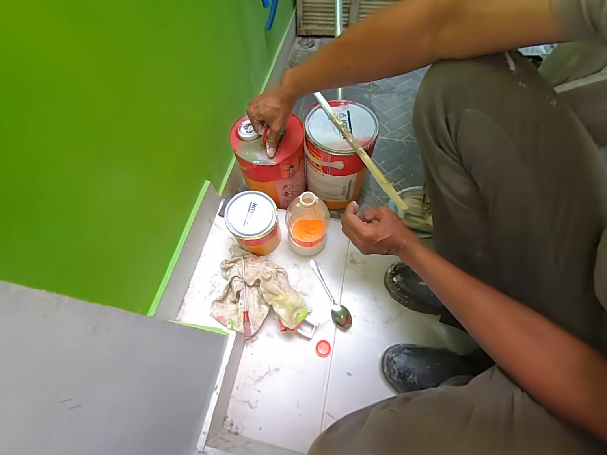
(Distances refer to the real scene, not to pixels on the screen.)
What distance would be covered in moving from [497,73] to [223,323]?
61.1 cm

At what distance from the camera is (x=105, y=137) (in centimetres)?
90.9

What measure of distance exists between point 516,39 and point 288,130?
45.0 cm

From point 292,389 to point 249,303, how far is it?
0.626 ft

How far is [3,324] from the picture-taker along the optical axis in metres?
0.125

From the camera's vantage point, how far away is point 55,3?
69.1cm

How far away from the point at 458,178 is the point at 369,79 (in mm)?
196

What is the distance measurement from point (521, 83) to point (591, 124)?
19.6cm

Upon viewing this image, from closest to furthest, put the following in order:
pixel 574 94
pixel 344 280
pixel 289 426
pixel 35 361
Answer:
pixel 35 361, pixel 574 94, pixel 289 426, pixel 344 280

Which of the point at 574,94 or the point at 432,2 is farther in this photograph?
the point at 574,94

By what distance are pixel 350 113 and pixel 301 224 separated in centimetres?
29.8

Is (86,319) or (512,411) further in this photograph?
(512,411)

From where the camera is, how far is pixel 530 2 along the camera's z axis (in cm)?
21.8

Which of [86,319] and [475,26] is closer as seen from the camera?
[86,319]

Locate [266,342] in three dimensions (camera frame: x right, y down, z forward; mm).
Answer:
(-80, 246, 567)

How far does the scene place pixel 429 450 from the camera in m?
0.188

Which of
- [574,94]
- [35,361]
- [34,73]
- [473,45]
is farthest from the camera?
[34,73]

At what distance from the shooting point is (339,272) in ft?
2.074

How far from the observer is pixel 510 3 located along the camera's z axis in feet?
0.748

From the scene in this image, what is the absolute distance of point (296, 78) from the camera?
43.6 cm

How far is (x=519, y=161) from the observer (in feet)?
0.983

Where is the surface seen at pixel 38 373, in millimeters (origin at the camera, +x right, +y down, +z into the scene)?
(-147, 81, 147)

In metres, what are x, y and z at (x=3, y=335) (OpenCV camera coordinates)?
(-0.142, 0.051, 0.125)
